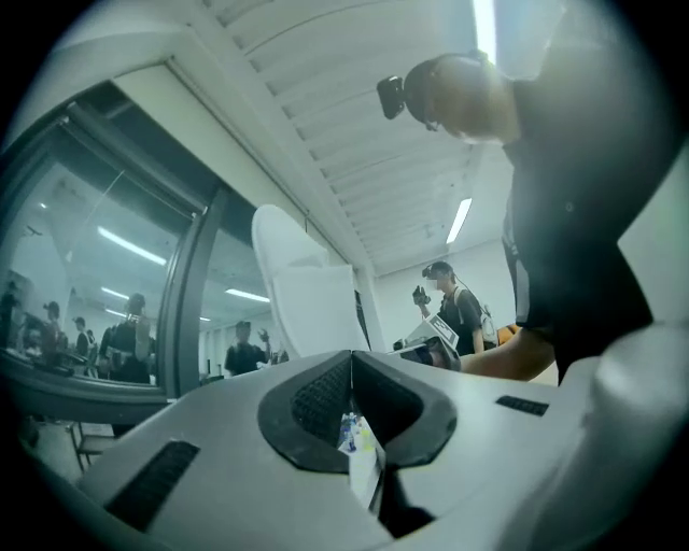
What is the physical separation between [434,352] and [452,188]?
8.828 feet

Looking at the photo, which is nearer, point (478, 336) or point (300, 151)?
point (478, 336)

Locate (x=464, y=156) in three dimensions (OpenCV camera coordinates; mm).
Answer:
(1478, -1485, 1524)

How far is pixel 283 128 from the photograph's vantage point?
101.1 cm

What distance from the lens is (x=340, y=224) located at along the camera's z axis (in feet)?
6.89

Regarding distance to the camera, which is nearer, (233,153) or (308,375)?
(308,375)

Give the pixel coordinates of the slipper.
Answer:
[307,295]

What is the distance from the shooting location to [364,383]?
0.298ft

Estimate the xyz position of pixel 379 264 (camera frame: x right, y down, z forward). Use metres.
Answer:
(0.764, -0.231, 3.824)

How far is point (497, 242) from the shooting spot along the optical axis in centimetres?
326.9

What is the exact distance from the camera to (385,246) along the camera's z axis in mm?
3212

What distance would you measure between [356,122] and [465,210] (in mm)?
1831

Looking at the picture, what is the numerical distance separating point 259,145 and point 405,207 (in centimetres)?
203.5

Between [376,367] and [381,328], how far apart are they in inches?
112.02

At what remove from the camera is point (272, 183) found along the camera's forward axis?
1201mm

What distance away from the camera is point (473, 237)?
10.680 feet

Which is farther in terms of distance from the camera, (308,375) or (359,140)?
(359,140)

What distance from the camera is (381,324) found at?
2.84m
